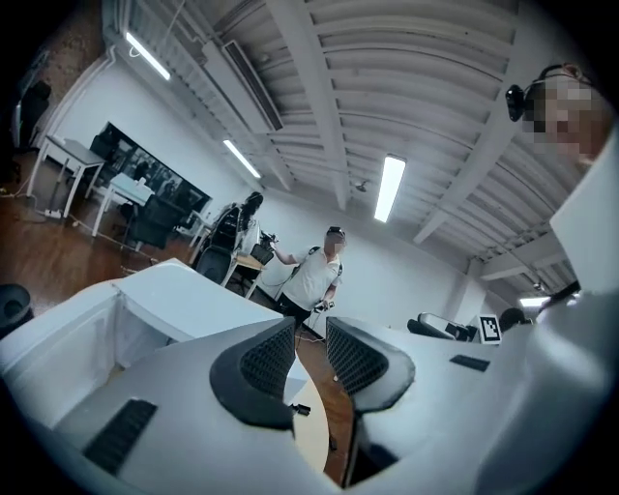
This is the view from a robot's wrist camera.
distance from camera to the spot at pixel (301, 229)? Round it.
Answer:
3.42 m
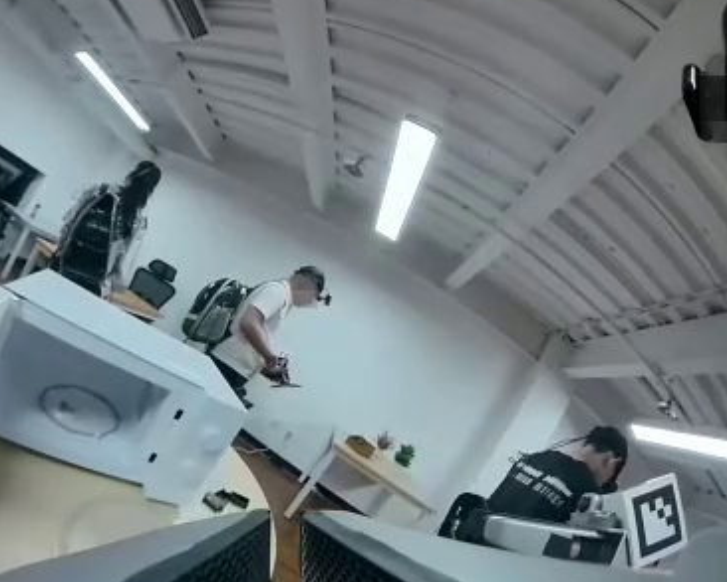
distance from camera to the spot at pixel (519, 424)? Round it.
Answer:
2.97 m
